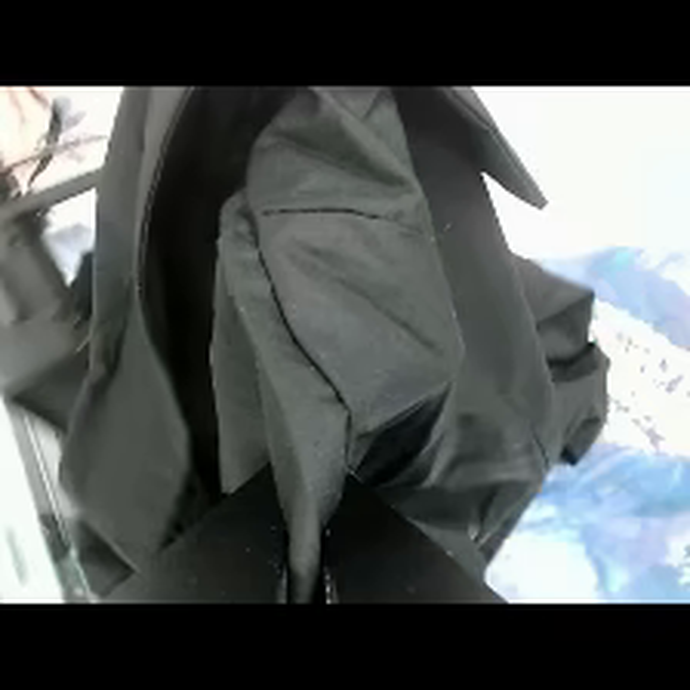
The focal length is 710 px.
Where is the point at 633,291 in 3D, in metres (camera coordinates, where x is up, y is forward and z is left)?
(0.064, 0.496, -0.233)

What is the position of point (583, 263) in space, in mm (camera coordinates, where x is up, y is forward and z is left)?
(87, 517, -208)

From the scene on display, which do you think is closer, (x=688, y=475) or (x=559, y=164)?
(x=688, y=475)

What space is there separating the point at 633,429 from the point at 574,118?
310 mm

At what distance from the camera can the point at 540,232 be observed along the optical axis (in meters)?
0.540

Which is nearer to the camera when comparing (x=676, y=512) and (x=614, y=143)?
(x=676, y=512)

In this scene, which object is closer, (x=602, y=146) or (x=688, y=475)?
(x=688, y=475)

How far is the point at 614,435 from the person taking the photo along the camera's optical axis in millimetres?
437

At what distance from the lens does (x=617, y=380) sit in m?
0.457

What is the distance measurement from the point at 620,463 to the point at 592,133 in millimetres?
312

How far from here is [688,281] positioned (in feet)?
1.612

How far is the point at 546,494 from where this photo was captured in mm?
425

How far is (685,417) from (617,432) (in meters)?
0.041

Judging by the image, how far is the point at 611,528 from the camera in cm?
40.5

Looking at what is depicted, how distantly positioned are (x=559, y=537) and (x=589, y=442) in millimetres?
67

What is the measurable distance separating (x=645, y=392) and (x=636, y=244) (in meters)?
0.131

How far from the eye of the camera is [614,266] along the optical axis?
510 millimetres

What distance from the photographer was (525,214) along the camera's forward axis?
0.553 m

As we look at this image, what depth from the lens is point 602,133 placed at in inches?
23.34

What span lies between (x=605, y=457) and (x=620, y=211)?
0.216 meters

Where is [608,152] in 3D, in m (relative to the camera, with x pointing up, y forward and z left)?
(0.188, 0.578, -0.252)
